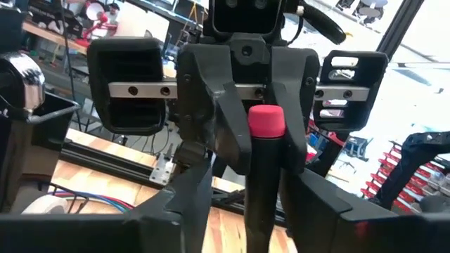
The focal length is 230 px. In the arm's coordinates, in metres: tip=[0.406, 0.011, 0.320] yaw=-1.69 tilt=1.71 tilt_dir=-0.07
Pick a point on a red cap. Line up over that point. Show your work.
Red cap: pixel (266, 121)
Going straight down, the gripper lands at: (247, 168)
Gap right in the picture ≈ -0.006 m (measured parallel to the ground, though from here the point appears right of the landing spot)
Gap up in the picture ≈ -0.021 m (measured parallel to the ground, though from here the point appears above the landing spot)
Picture right, in the arm's axes = (cos(yaw), sin(yaw)) = (cos(-1.69), sin(-1.69)) = (-0.119, -0.993)
Picture up, in the arm's axes = (-sin(yaw), cos(yaw)) = (0.993, -0.119)
Move = gap right × picture right + gap up × picture up = -0.006 × (-0.119, -0.993) + (-0.021) × (0.993, -0.119) = (-0.020, 0.008) m
Goal = tip + move = (0.406, 0.011) + (-0.020, 0.008) = (0.386, 0.019) m
Distance to move = √((-0.020)² + 0.008²) = 0.022 m
Lined up already (within 0.02 m)? 0.022 ≥ 0.02, so no
